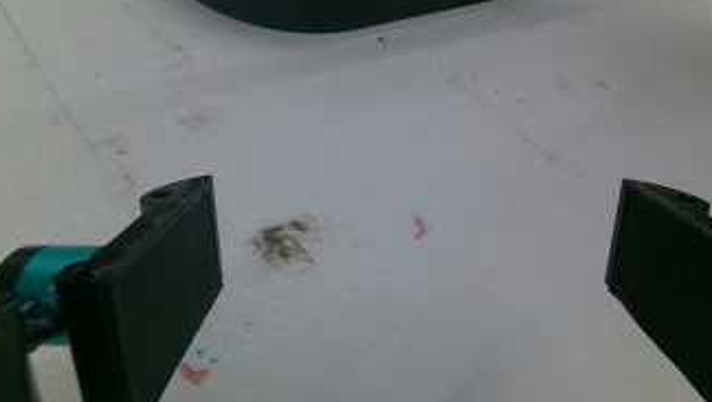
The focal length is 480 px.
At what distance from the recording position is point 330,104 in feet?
0.78

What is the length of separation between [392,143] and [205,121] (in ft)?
0.28

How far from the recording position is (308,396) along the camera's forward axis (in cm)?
14.7

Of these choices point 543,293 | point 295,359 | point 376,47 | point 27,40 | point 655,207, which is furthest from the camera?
point 376,47

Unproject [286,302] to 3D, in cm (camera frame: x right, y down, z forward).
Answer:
(-2.3, 3.4, 16.5)

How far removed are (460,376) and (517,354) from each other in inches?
0.97

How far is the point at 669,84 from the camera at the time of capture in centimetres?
32.2

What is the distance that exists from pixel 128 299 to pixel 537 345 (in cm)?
14.8

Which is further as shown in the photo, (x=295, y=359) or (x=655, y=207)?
(x=295, y=359)

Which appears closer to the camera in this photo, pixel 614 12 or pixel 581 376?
pixel 581 376

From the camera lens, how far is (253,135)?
21.3 cm

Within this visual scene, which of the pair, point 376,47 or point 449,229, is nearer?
point 449,229

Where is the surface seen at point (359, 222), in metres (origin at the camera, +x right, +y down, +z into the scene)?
(0.001, 0.009, 0.193)

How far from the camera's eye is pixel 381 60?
271 millimetres

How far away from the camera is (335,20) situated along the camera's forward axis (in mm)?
273

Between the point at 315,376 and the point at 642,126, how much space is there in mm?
247

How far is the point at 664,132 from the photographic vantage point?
0.28m

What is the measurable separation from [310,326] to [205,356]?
34mm

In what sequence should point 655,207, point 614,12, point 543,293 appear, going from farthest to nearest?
point 614,12
point 543,293
point 655,207

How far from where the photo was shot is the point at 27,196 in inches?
6.78

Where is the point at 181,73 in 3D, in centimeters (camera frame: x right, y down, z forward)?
(-8.5, -6.2, 23.1)

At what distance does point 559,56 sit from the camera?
1.042 feet

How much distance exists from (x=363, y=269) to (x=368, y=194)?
37 millimetres
